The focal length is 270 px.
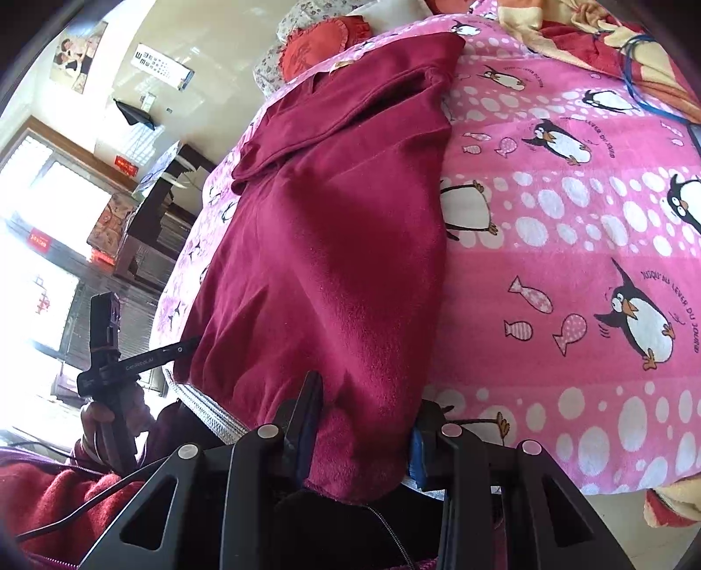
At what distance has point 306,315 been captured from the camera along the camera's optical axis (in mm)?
186

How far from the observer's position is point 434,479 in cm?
6.0

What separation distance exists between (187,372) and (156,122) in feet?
6.878

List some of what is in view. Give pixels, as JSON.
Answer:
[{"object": "garment", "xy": [329, 219]}, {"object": "red heart cushion", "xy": [324, 44]}]

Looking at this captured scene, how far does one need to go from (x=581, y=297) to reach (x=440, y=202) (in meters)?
0.102

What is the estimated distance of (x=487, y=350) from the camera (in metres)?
0.116

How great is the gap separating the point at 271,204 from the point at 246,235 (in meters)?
0.080

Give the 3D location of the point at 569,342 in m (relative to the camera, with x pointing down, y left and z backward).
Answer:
(0.014, -0.101, -0.095)

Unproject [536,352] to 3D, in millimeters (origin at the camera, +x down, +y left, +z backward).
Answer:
(19, -85, -103)

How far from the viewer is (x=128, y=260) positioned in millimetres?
1420

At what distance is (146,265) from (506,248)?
8.361 feet

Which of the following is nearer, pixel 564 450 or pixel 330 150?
pixel 564 450

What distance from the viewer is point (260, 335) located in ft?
0.693

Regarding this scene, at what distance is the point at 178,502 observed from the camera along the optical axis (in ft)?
0.143

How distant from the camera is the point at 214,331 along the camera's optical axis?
0.280 metres

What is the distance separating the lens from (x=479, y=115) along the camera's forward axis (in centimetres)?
17.2

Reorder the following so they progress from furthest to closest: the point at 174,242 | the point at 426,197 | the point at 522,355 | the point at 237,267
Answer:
1. the point at 174,242
2. the point at 237,267
3. the point at 426,197
4. the point at 522,355

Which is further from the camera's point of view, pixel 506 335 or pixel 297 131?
pixel 297 131
